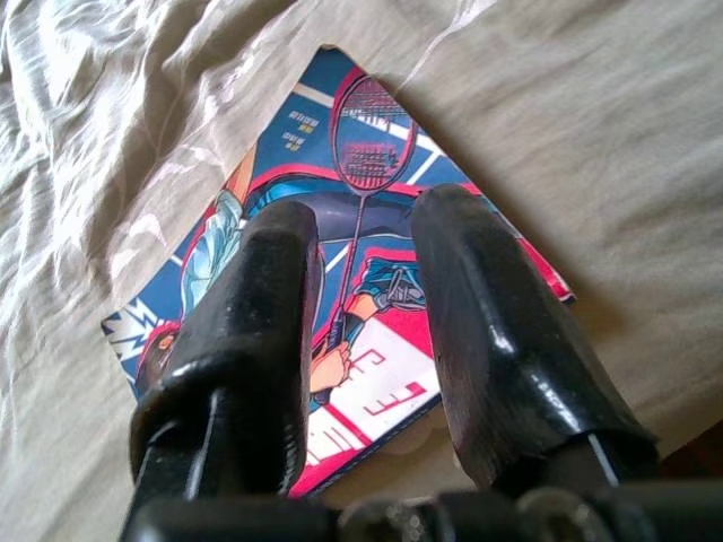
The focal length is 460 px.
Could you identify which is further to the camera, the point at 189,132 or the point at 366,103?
the point at 189,132

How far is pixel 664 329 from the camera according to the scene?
147mm

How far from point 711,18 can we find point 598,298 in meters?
0.094

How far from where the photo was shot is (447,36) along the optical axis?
194 mm

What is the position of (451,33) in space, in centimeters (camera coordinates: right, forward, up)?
(4.0, 19.4, 10.1)

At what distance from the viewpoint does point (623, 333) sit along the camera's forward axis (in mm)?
152

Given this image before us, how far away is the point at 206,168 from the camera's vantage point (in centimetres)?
26.6

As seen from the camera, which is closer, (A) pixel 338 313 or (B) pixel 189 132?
(A) pixel 338 313

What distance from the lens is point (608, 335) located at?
15.4cm

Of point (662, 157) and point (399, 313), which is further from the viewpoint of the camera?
point (399, 313)

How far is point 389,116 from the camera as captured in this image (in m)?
0.201

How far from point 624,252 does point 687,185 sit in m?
0.027

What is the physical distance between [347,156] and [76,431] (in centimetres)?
24.8

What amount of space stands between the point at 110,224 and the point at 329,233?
0.181 meters

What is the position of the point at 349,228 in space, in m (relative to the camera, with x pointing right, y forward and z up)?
(-0.004, 0.202, 0.017)

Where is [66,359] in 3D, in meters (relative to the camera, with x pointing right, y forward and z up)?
(-0.198, 0.306, -0.062)

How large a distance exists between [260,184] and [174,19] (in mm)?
152

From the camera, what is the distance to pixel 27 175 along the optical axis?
1.221ft

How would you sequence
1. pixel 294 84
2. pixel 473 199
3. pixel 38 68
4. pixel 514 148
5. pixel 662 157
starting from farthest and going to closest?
pixel 38 68 → pixel 294 84 → pixel 514 148 → pixel 662 157 → pixel 473 199

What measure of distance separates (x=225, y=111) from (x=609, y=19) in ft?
0.652

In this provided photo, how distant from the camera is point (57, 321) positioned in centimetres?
31.8

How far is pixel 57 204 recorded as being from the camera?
13.43 inches

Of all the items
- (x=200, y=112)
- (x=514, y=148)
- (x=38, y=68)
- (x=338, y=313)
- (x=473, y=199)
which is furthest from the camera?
(x=38, y=68)
